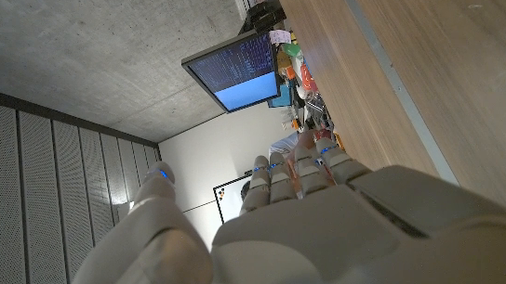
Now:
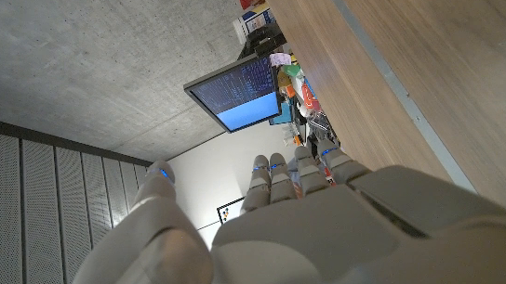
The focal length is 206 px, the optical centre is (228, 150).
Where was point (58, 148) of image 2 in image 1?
[55, 122]
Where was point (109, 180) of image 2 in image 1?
[107, 157]
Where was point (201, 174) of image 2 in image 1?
[198, 154]
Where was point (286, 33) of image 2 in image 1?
[286, 11]
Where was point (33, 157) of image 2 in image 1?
[30, 130]
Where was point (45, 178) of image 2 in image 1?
[43, 151]
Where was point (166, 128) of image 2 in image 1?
[165, 106]
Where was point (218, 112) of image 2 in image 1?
[216, 90]
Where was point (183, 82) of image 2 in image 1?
[182, 58]
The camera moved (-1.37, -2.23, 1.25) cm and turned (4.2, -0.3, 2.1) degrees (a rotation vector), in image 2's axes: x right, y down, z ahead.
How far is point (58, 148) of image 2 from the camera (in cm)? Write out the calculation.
Same point in image 1: (55, 122)
Lens distortion: small
With the camera's turn undone = (55, 122) rotated by (-4.2, 0.3, -2.1) degrees = (57, 144)
Shift in y = 144 − 148 = -4 px, too small to triangulate
Depth ≈ 150.4 cm
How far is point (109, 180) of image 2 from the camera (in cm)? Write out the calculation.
Same point in image 1: (107, 157)
Lens distortion: small
With the camera's turn undone = (107, 157) rotated by (-4.2, 0.3, -2.1) degrees = (108, 177)
Shift in y = 177 − 180 = -3 px, too small to triangulate
Depth ≈ 182.2 cm
